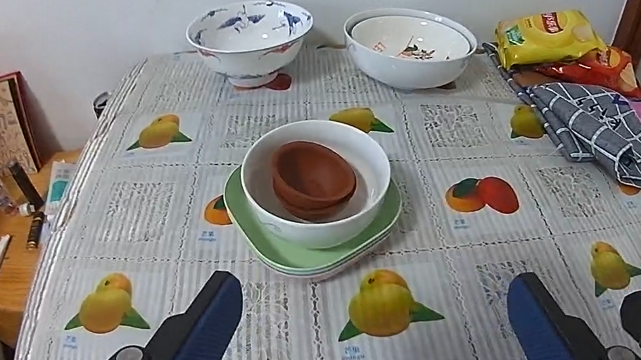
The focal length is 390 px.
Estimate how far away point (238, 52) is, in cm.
43.7
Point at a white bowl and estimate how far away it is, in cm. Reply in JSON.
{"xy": [246, 40], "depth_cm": 56.4}
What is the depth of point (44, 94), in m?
0.56
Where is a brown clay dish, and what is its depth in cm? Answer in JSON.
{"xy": [312, 180], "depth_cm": 34.0}
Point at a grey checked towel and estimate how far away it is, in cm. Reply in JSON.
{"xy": [590, 123], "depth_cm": 43.2}
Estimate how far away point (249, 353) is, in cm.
26.6
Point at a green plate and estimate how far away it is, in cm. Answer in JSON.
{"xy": [294, 259], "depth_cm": 29.7}
